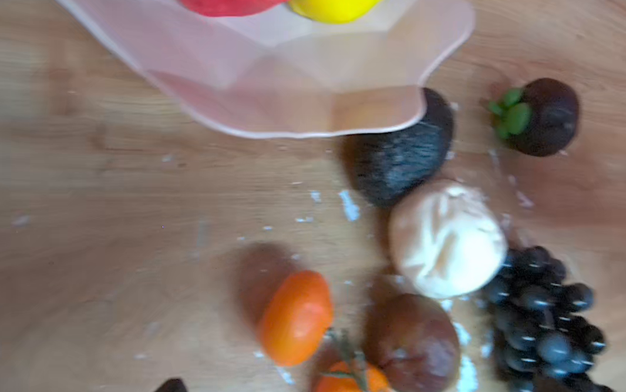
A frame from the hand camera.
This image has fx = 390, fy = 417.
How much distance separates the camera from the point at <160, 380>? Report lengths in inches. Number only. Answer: 7.8
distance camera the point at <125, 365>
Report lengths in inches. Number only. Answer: 7.6
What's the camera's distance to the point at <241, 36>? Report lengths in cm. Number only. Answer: 24.8
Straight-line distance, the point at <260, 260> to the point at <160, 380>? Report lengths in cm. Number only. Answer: 7.0
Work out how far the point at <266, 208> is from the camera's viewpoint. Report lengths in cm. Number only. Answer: 23.6
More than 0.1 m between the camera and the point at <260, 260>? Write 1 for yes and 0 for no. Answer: 1
